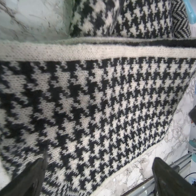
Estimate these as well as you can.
| the spot at (142,46) or the spot at (89,25) farther away | The spot at (142,46). |
| the scarf at (90,101) distance from lens | 14.7 cm. |
| front-most of the spot at (166,75), the spot at (48,129) | The spot at (48,129). |
| the spot at (94,10) camera range | 13.0 cm. |
